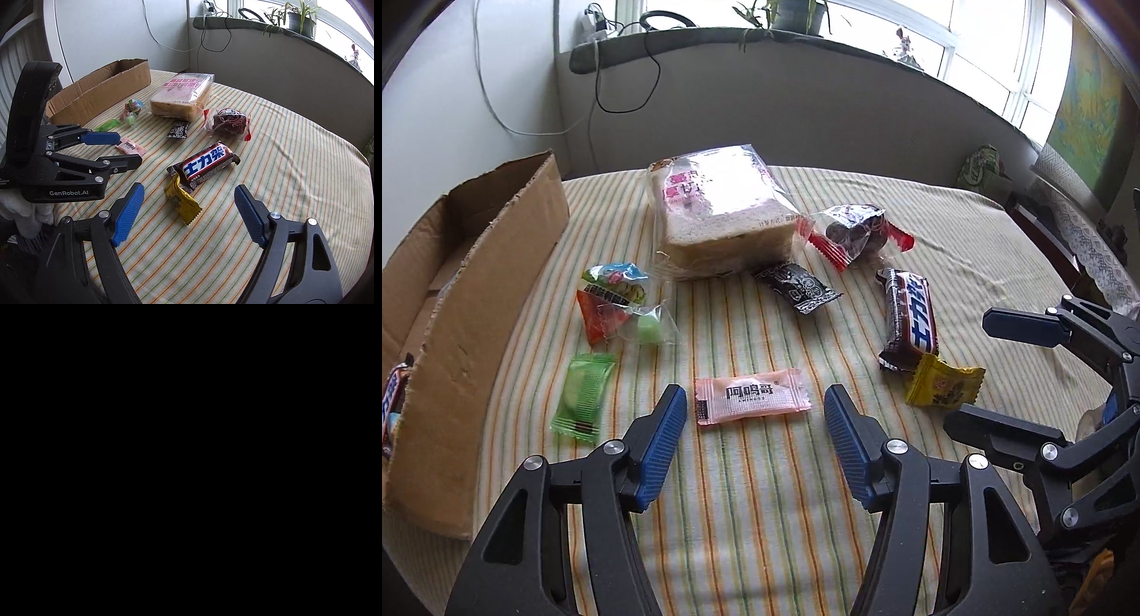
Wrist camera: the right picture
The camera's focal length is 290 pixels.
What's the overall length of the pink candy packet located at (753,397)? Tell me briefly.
I make the pink candy packet located at (753,397) about 2.0 inches.

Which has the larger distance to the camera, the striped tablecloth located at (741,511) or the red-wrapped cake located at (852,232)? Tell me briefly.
The red-wrapped cake is deeper.

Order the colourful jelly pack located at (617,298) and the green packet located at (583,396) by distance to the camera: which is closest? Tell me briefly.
Looks like the green packet.

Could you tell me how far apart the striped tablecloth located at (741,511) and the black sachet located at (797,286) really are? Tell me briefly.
roughly 4.6 inches

